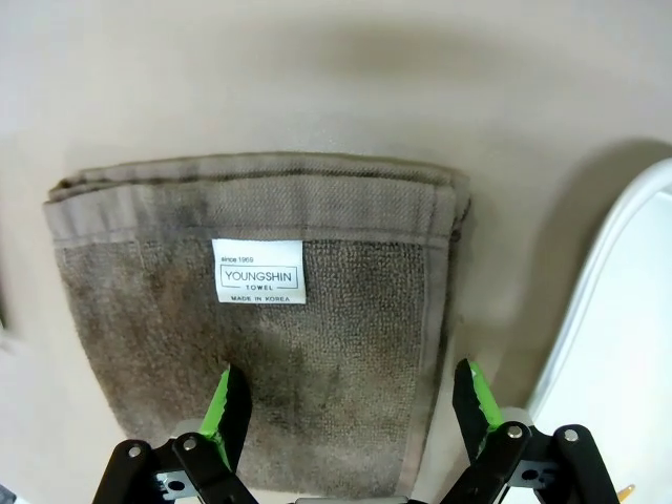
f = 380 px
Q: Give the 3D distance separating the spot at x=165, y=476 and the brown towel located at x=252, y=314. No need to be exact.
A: 0.06m or so.
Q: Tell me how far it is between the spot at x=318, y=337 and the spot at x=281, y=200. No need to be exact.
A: About 0.05m.
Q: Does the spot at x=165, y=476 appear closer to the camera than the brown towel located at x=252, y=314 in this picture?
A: Yes.
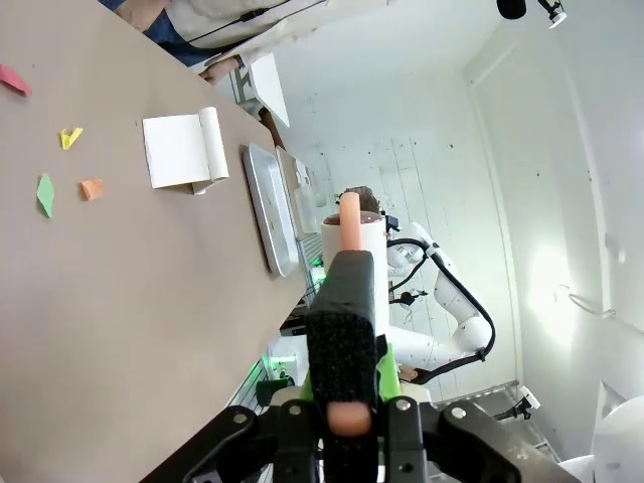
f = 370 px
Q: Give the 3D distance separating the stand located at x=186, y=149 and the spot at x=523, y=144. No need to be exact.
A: 3.13m or so.
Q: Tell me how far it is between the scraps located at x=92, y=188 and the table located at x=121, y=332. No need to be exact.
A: About 0.15m.
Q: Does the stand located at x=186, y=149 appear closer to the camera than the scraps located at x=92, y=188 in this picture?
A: No.
